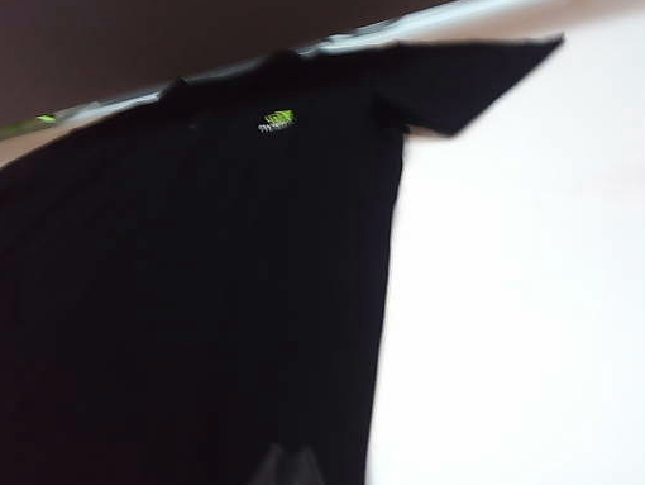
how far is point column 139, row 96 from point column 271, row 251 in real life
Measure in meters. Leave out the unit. 0.501
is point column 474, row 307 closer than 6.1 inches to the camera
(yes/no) No.
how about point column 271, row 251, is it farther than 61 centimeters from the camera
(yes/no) No.
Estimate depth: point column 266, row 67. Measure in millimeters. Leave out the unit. 690
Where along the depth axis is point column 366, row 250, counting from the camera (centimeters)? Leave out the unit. 36.4
